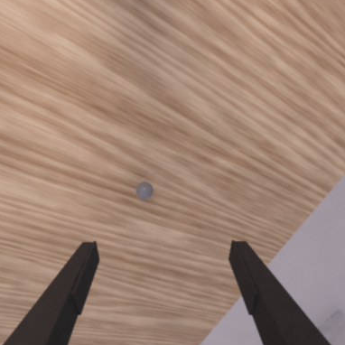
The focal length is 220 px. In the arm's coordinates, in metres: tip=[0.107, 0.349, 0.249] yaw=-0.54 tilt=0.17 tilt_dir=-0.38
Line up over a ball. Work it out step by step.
Ball: pixel (144, 190)
Where the gripper would land: (135, 146)
Gap right in the picture ≈ 0.008 m
Gap up in the picture ≈ -0.058 m
Picture right, in the arm's axes = (cos(yaw), sin(yaw)) = (cos(-0.54), sin(-0.54)) = (0.858, -0.514)
Picture up, in the arm's axes = (-sin(yaw), cos(yaw)) = (0.514, 0.858)
Move = gap right * picture right + gap up * picture up = 0.008 * (0.858, -0.514) + (-0.058) * (0.514, 0.858) = (-0.023, -0.054) m
Target = tip + move = (0.107, 0.349) + (-0.023, -0.054) = (0.084, 0.295) m
Distance to move = sqrt((-0.023)^2 + (-0.054)^2) = 0.059 m
Already lined up (within 0.02 m)? 0.059 >= 0.02, so no
